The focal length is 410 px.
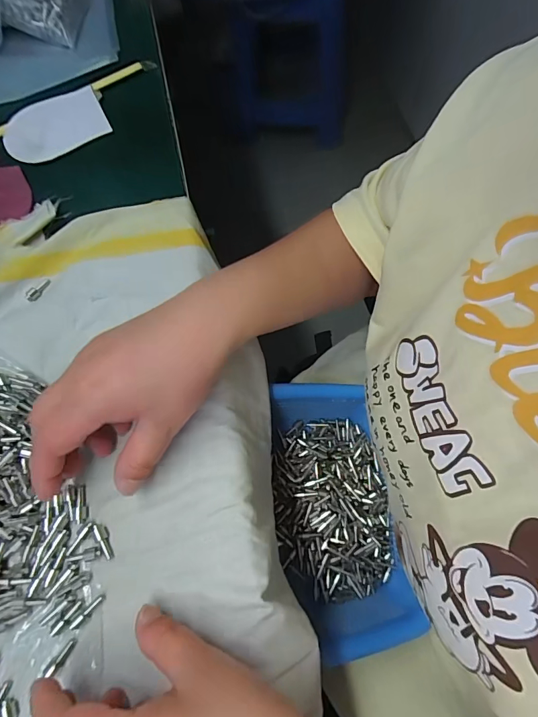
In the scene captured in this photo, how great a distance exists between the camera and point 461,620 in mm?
217

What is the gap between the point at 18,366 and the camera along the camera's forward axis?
30.4 cm

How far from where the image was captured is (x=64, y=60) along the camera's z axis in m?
0.431

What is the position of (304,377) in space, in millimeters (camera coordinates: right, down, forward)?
(40, 21, 472)

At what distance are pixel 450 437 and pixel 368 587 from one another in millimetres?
244

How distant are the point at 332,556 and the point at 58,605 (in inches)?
9.16

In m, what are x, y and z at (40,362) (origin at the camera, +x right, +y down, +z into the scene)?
(-0.171, 0.003, 0.307)

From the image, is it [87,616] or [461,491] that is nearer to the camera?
[461,491]

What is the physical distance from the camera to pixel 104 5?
1.533 feet

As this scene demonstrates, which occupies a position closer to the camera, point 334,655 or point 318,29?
point 334,655

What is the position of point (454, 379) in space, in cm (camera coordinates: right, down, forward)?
(10.0, 1.1, 22.2)

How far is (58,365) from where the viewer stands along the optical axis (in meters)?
0.307

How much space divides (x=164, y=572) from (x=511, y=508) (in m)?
0.196

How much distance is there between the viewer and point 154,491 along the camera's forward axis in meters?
0.268

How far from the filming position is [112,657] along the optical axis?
0.241 m

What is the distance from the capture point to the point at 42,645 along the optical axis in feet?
0.802

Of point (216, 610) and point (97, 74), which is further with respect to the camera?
point (97, 74)

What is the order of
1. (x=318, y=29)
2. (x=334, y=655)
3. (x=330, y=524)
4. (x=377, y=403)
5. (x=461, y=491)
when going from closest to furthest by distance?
(x=461, y=491) → (x=377, y=403) → (x=334, y=655) → (x=330, y=524) → (x=318, y=29)

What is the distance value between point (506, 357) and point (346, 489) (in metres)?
0.245

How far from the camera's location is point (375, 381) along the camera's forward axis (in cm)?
28.0

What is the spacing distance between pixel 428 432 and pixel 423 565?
8.2cm

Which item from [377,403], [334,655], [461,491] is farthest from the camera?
[334,655]

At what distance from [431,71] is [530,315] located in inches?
59.31
